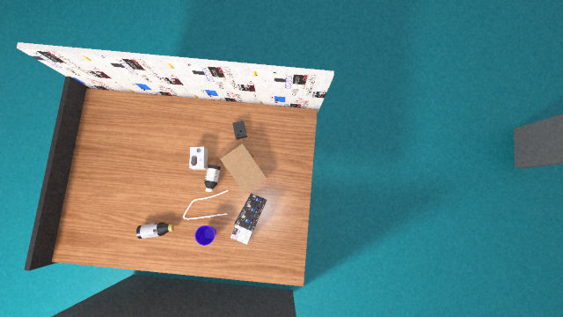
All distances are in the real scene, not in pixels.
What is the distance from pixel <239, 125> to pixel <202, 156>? approximately 8.1 in
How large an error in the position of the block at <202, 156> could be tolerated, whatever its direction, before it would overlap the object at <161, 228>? approximately 9.4 in
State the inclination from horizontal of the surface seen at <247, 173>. approximately 12 deg
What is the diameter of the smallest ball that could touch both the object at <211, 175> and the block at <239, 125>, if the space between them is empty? approximately 5.5 in
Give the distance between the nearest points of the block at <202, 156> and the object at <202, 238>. approximately 9.2 in
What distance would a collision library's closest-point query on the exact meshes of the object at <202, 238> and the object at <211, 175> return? approximately 5.4 in
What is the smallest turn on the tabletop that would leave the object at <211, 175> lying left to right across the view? approximately 80 deg
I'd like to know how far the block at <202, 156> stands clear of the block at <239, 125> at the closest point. approximately 5.3 in
